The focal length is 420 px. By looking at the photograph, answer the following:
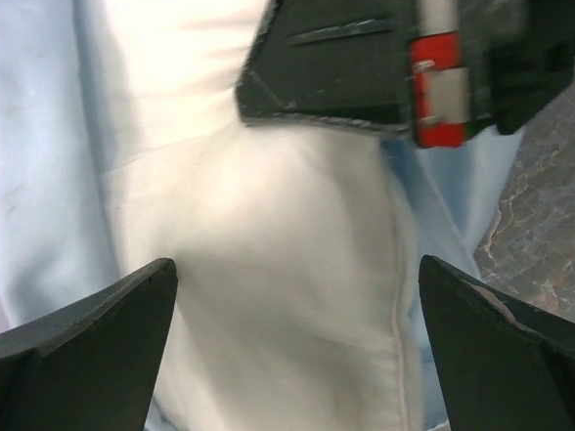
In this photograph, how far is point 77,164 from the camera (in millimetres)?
140

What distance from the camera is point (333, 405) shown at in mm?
144

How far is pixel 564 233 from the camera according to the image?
296 millimetres

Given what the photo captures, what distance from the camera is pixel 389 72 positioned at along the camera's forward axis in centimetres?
9.4

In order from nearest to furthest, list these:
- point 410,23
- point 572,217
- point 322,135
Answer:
point 410,23 → point 322,135 → point 572,217

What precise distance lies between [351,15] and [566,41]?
4.6 cm

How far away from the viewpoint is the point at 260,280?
0.138 meters

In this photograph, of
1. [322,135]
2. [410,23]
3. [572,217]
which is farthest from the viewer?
[572,217]

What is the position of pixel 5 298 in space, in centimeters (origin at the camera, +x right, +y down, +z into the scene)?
(-9.1, 2.7, 13.8)

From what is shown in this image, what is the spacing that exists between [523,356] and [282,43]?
96 millimetres

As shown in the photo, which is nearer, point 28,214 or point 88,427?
point 88,427

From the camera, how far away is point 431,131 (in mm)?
75

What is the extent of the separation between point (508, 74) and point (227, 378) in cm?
12.7

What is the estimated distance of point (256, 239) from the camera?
5.31 inches

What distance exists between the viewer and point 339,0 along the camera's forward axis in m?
0.101

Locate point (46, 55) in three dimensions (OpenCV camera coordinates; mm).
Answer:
(-80, -53, 141)

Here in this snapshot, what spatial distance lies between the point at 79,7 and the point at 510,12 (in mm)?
144

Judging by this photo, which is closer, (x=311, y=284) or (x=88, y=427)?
(x=88, y=427)

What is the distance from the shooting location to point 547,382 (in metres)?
0.071

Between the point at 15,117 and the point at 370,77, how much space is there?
0.370 ft

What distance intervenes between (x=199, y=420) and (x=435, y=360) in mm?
86

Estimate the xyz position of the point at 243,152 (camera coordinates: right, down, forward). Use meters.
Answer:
(-0.014, -0.020, 0.137)

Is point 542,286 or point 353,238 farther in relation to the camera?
point 542,286
